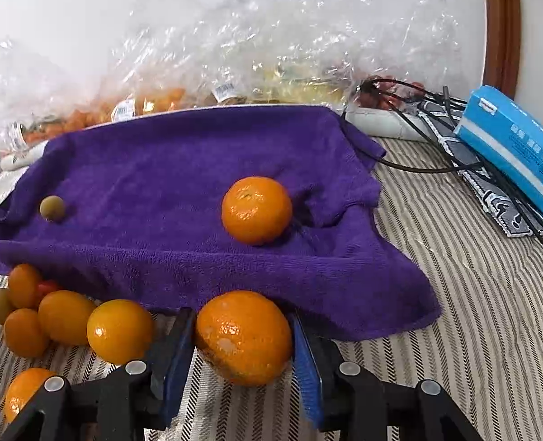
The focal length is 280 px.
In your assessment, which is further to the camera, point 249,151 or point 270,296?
point 249,151

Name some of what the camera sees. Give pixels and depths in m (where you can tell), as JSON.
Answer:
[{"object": "blue tissue pack", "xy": [522, 154]}, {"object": "large orange", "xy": [244, 336], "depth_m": 0.092}]

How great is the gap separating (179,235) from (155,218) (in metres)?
0.032

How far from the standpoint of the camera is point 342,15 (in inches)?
11.10

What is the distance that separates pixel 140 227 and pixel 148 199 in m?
0.035

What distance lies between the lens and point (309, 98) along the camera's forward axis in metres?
0.278

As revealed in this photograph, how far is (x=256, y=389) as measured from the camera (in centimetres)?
11.0

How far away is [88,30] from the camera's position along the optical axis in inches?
11.31

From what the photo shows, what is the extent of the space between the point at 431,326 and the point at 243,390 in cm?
10.5

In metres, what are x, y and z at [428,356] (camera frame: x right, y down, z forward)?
(0.084, 0.067, 0.114)

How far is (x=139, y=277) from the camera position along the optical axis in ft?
0.417

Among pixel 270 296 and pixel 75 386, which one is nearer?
pixel 75 386

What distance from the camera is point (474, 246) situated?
167 mm

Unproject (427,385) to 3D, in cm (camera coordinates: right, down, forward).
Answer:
(4.9, 4.8, 6.3)

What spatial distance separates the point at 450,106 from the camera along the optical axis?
0.276 m

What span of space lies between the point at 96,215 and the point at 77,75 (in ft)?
1.069

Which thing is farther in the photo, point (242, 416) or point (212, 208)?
point (212, 208)

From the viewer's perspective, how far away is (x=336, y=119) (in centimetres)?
24.4
